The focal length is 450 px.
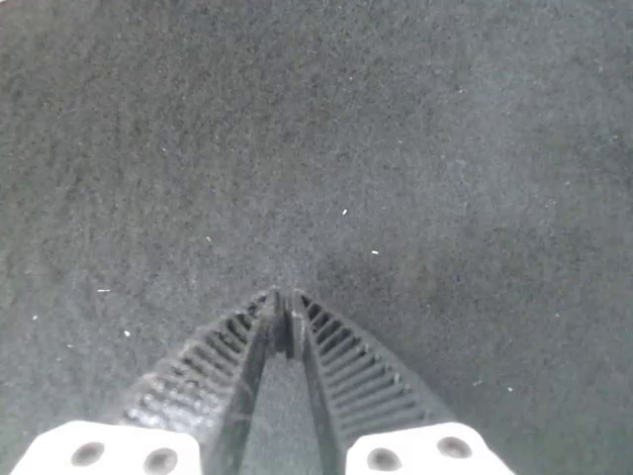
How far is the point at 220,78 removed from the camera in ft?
0.511

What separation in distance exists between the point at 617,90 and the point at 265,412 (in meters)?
0.161

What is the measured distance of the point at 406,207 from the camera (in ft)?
0.499

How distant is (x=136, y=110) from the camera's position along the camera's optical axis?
6.11 inches

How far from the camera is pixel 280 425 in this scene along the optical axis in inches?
5.71

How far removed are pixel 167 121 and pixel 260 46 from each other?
0.136ft

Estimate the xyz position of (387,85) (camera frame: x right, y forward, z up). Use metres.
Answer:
(0.026, 0.156, 0.050)

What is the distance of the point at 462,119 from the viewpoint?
155mm

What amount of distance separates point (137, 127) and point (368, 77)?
0.266 ft

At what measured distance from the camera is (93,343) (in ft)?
0.484

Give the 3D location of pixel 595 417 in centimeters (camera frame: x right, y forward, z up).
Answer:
(9.3, 14.6, -6.1)

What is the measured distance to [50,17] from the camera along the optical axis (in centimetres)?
15.9

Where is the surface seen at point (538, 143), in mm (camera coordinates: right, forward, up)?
(77, 154, 30)

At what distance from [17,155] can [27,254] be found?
0.035 m

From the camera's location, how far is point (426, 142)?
15.4 cm

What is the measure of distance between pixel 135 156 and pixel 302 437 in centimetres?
10.8

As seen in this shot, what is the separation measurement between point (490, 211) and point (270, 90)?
0.085 metres

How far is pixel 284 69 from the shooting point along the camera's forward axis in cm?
15.6
